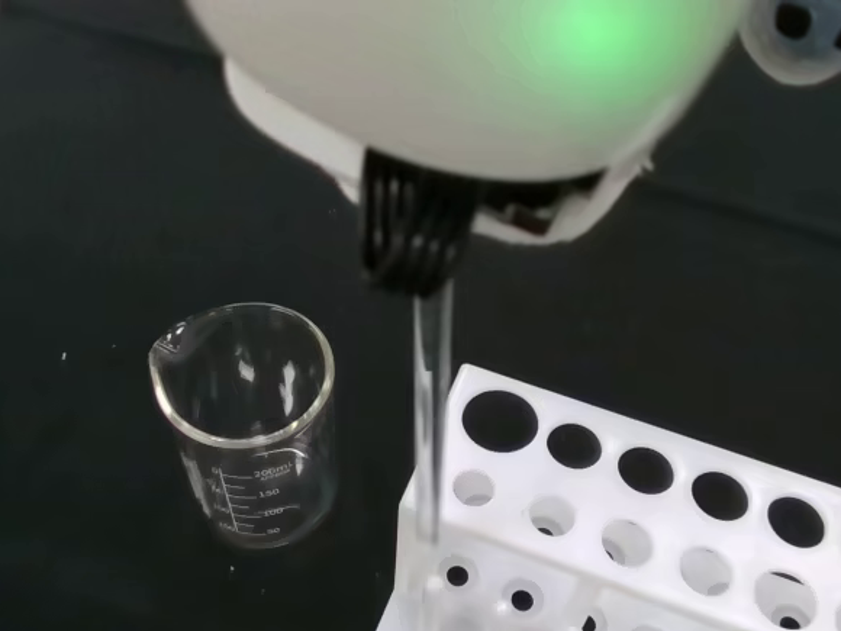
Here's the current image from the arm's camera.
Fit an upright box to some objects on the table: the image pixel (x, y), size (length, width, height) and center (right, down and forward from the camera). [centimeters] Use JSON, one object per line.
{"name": "clear glass beaker", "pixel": [245, 392], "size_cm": [6.7, 6.6, 9.6], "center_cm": [-7.0, 5.2, 38.3]}

